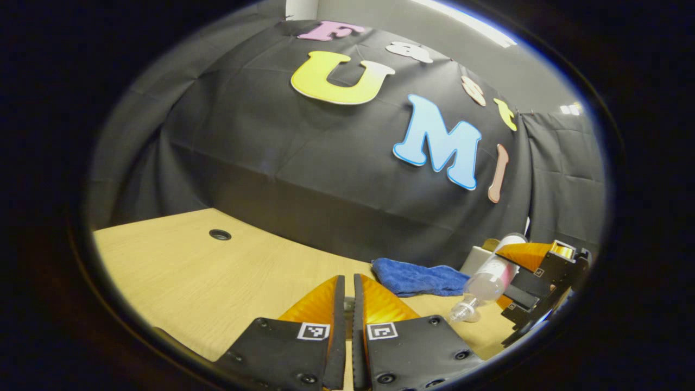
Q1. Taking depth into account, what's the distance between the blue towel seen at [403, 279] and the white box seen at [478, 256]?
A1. Somewhere around 383 mm.

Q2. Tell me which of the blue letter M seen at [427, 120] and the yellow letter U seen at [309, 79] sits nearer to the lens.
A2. Going with the yellow letter U.

